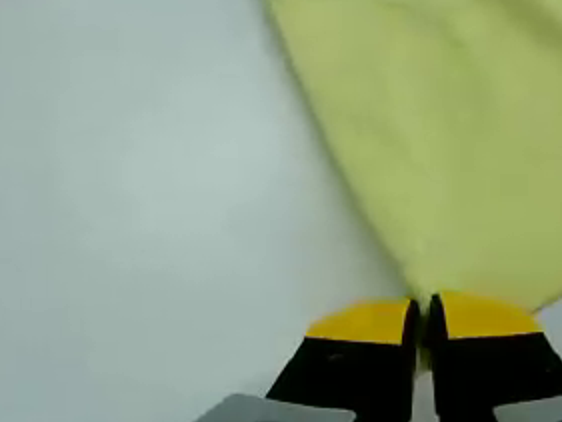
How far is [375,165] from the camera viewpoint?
0.142 meters

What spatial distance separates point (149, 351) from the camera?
149mm

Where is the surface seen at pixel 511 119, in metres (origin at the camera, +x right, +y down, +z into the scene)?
(0.085, -0.033, 0.139)

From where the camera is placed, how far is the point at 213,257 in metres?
0.151

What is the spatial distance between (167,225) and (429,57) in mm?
116

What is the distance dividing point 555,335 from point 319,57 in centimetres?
14.2

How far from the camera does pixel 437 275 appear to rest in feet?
0.431

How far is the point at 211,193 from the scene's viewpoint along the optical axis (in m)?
0.154

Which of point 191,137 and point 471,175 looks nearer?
point 471,175

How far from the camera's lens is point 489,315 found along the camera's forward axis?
93mm

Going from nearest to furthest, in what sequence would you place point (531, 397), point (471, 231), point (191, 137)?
1. point (531, 397)
2. point (471, 231)
3. point (191, 137)

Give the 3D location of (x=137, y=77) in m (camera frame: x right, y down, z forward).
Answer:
(-0.061, -0.050, 0.162)

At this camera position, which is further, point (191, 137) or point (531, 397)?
point (191, 137)

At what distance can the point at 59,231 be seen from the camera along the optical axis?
15.7cm

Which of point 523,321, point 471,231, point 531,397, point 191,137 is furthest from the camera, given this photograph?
point 191,137

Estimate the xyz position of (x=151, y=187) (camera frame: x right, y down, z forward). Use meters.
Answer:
(-0.050, -0.007, 0.156)

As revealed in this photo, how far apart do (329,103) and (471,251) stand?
72mm

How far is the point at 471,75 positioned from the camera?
142 millimetres

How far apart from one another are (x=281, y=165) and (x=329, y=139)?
0.78 inches

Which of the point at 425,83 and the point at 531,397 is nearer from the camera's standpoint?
the point at 531,397

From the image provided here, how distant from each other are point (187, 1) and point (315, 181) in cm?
9.5

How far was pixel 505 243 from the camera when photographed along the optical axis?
0.131m

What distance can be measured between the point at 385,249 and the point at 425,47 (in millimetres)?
77
